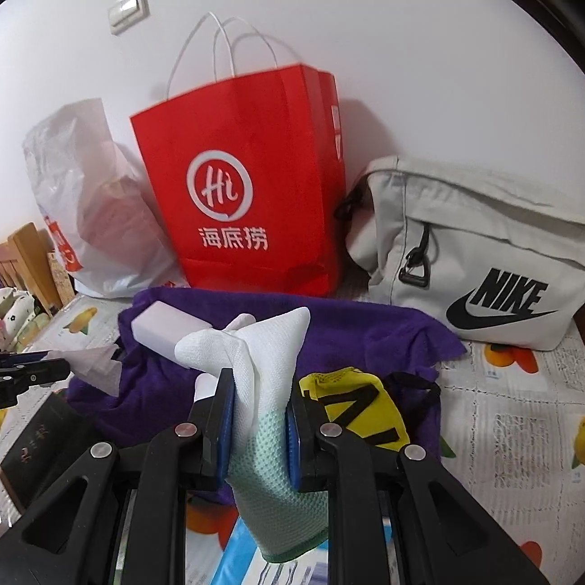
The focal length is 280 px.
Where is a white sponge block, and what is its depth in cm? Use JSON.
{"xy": [161, 326], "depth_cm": 29.4}
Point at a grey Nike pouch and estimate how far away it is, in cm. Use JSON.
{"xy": [478, 248], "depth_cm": 19.3}
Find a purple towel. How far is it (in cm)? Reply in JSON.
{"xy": [381, 340], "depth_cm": 25.5}
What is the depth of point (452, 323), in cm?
23.7
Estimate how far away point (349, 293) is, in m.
0.35
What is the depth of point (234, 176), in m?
0.27
